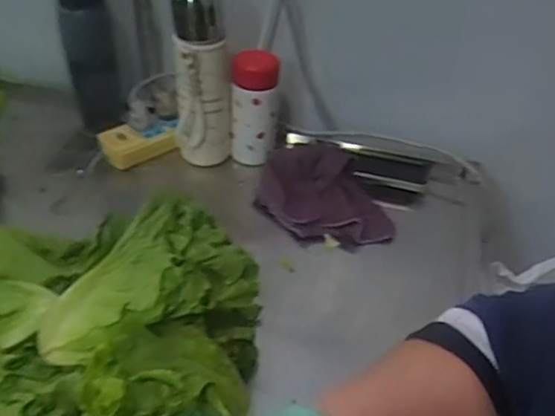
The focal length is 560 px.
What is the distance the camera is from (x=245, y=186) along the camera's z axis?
0.797 metres

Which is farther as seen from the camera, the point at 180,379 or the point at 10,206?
the point at 10,206

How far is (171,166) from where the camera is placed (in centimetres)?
82.5

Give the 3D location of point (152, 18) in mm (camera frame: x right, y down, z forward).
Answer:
(-191, -291, 865)

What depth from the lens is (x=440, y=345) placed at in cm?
33.7

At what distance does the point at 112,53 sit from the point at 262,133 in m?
0.275

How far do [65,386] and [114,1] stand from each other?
0.597 meters

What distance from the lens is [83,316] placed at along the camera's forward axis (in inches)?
18.85

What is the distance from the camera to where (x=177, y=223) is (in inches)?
21.18

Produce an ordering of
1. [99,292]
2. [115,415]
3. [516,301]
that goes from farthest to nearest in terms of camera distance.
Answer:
[99,292]
[115,415]
[516,301]

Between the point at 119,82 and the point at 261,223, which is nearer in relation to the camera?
the point at 261,223

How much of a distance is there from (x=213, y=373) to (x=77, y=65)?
588 mm

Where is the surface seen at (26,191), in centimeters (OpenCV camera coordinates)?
(-35.3, -2.4, 79.4)

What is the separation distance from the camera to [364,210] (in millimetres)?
750

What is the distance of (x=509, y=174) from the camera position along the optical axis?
878mm

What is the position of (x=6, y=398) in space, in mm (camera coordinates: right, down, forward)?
(-212, 149, 441)

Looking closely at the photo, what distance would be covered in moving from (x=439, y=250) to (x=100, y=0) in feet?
1.959

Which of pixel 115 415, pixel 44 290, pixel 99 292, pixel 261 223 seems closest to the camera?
pixel 115 415

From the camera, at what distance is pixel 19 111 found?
95.1 cm

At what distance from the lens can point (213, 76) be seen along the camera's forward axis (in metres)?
0.761

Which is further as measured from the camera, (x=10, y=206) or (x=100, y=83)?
(x=100, y=83)

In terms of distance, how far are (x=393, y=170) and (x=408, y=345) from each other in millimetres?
523

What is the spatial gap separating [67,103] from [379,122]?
513mm
